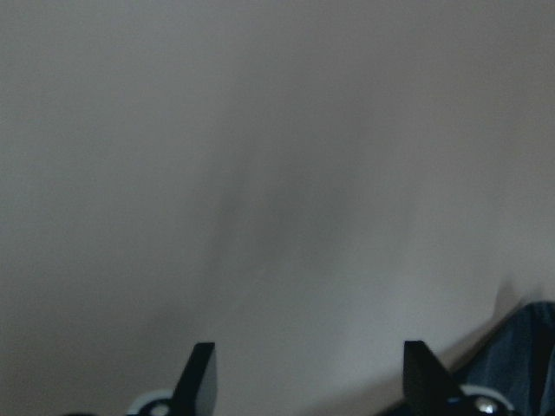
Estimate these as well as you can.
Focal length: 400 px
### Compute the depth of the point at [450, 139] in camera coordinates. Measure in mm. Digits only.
315

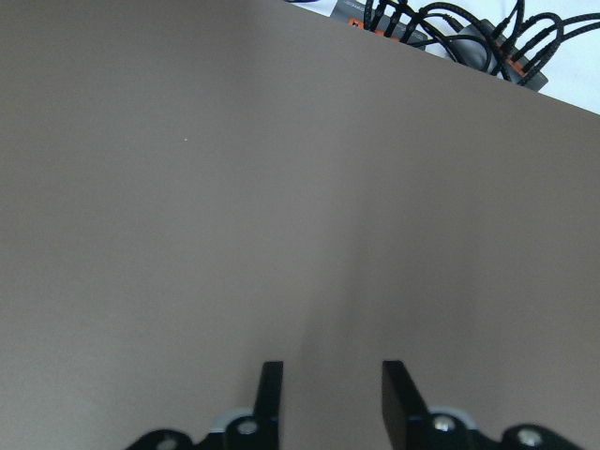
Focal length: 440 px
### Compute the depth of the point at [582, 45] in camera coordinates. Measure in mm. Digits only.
455

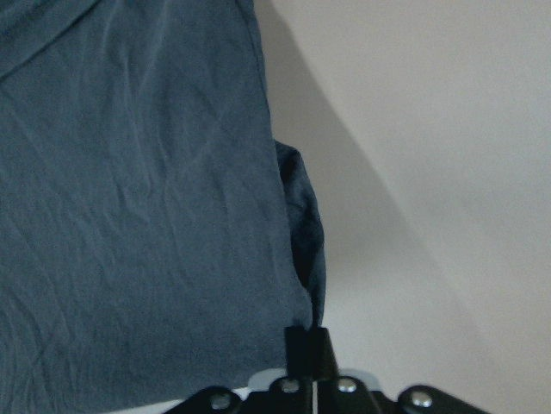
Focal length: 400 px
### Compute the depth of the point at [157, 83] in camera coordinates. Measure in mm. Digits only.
207

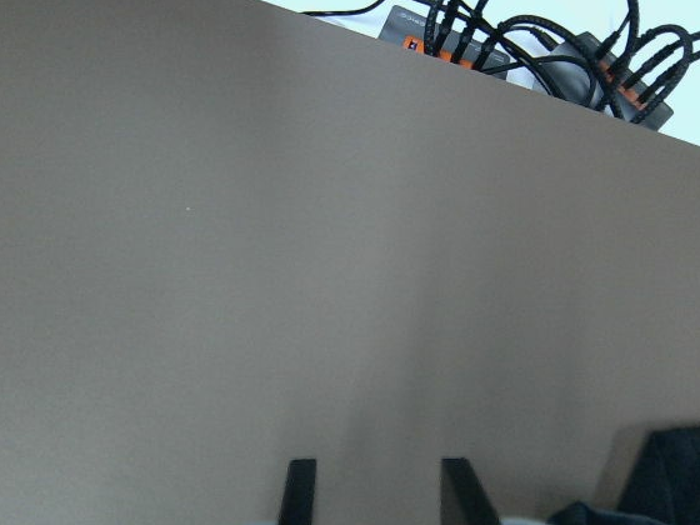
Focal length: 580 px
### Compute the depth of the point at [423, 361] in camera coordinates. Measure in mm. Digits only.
267

